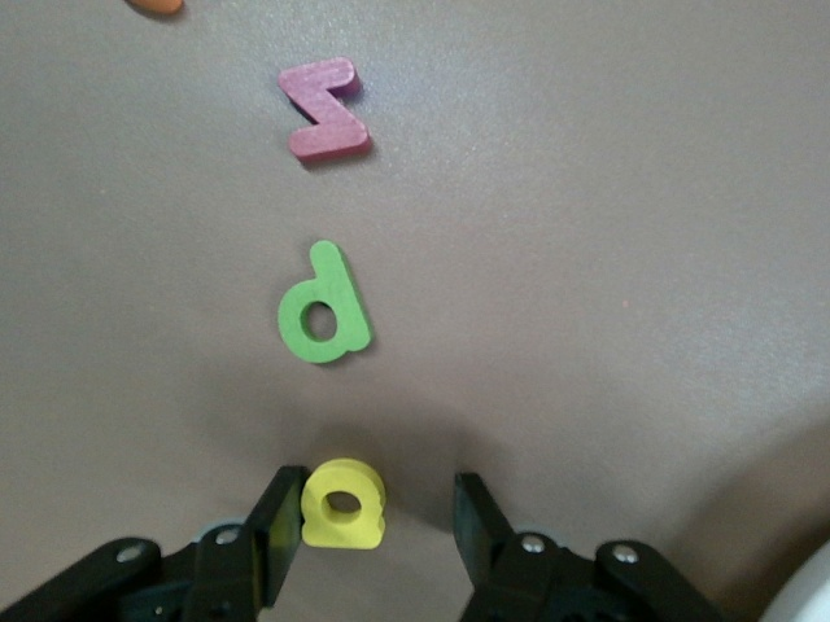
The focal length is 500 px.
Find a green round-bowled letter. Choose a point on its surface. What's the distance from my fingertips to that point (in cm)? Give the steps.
Where the fingertips would meet: at (385, 495), depth ≈ 16.4 cm
Green round-bowled letter: at (332, 288), depth ≈ 14.2 cm
Forward = object depth - fingertip depth = 14.2 - 16.4 = -2.2 cm
Right of the fingertips ≈ -1.3 cm
Down from the fingertips ≈ -6.7 cm
Distance = √(forward² + right² + down²) = √((-2.2)² + (-1.3)² + (-6.7)²) = 7.2 cm
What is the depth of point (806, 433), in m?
0.145
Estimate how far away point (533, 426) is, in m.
0.149
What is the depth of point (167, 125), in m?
0.147
